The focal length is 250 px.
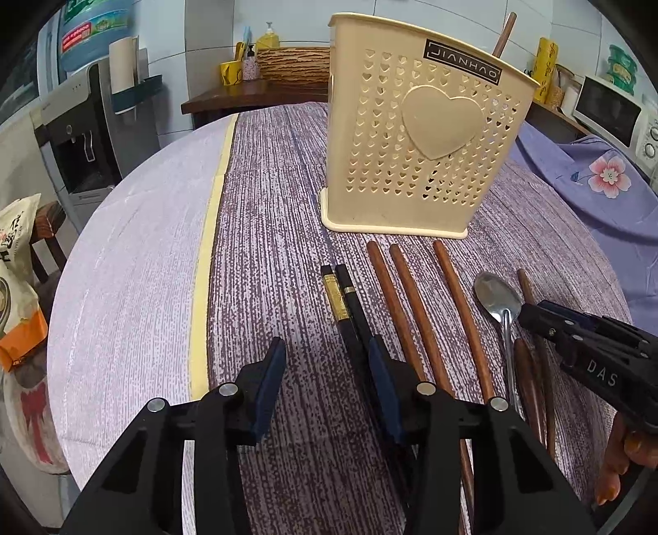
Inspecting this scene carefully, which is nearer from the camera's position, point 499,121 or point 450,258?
point 499,121

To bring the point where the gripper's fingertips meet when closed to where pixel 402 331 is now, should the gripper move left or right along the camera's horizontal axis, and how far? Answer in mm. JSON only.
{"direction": "right", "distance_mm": 43}

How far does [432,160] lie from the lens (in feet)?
0.477

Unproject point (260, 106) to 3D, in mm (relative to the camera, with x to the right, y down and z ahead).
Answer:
(-201, -497, 597)

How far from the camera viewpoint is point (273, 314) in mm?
145

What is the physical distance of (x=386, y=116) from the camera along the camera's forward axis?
0.121m

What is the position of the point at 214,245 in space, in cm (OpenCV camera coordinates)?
(-8.5, -2.3, 17.4)

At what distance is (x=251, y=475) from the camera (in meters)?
0.088

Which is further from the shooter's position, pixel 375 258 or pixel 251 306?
pixel 375 258

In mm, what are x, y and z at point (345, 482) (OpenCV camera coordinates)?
(8, 97, 89)

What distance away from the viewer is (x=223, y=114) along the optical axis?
2.005ft

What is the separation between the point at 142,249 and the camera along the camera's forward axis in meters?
0.168

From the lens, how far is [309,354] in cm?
13.1

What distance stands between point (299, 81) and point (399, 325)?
738 mm

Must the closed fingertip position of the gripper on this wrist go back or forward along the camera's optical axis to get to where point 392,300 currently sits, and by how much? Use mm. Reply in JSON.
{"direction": "forward", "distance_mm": 23}

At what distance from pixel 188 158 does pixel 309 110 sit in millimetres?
253

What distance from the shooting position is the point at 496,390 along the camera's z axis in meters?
0.119

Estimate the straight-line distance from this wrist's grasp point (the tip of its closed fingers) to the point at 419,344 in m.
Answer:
0.054

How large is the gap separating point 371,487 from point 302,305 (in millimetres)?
110

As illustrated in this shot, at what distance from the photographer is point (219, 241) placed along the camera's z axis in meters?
0.177

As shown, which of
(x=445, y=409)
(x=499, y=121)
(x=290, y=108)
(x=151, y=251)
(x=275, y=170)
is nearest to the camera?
(x=445, y=409)

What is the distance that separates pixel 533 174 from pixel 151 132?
44.84 inches

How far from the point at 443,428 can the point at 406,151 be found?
0.149 meters

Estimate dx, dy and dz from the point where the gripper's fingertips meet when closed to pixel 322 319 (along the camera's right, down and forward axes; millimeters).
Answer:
(-4, -10, 15)

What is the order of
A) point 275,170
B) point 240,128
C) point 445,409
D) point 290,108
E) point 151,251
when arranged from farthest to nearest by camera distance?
point 290,108, point 240,128, point 275,170, point 151,251, point 445,409

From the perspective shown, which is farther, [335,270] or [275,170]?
[275,170]

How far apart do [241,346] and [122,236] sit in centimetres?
16.9
